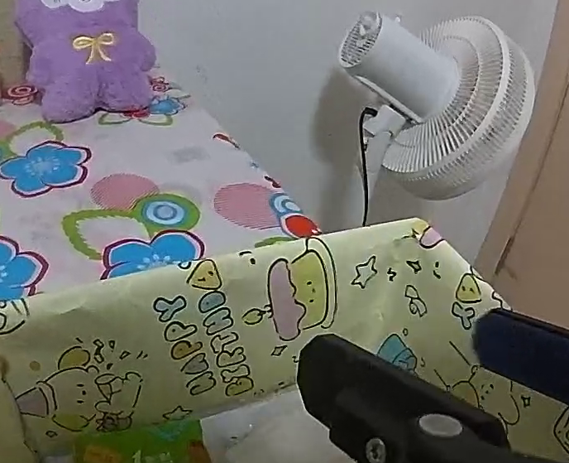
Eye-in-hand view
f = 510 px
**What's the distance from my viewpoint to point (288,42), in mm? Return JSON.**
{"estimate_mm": 732}

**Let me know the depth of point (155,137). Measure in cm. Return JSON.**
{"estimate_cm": 46.0}

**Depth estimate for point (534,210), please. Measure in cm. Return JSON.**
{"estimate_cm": 112.8}

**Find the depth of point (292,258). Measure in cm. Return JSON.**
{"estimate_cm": 18.9}

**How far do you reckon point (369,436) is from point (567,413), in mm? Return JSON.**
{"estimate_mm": 117}

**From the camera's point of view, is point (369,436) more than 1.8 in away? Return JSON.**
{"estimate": true}

